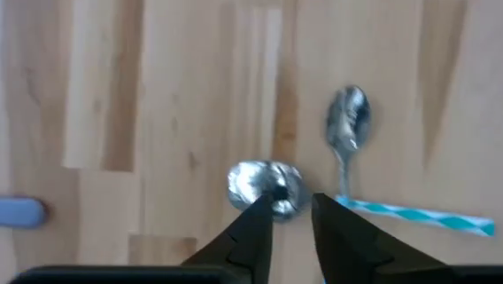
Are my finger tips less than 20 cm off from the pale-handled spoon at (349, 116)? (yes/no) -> Yes
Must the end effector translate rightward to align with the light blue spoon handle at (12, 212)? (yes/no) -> No
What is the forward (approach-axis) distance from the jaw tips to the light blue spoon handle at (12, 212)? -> 0.056 m forward.
